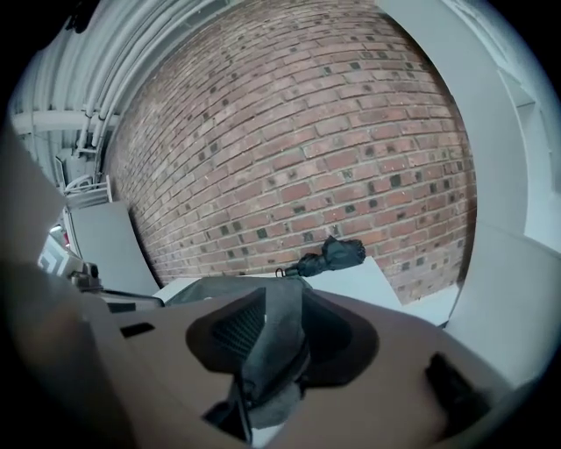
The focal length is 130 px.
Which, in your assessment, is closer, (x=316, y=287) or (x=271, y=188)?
(x=316, y=287)

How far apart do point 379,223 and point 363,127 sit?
34.5 centimetres

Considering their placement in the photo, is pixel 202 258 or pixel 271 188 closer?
pixel 271 188

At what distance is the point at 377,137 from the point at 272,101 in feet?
1.323

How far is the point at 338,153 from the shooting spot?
0.399 metres

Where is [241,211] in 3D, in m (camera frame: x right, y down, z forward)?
(-0.170, -0.052, 0.540)

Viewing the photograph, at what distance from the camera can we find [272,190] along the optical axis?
487mm

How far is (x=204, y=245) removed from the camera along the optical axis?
64.9 cm

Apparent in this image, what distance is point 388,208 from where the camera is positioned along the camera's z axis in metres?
0.402

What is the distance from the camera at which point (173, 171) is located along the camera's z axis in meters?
0.580

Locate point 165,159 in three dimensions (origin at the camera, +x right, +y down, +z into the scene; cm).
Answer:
(-68.2, -37.9, 57.8)

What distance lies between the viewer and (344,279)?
371mm

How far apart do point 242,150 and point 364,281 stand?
61.7 centimetres

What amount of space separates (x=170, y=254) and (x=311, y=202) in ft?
3.296

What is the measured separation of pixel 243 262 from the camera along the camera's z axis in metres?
0.610

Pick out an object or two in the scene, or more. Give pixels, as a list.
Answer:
- grey shoulder strap [274,338]

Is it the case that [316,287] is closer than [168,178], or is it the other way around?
[316,287]

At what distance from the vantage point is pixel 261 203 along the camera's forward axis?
1.668 feet
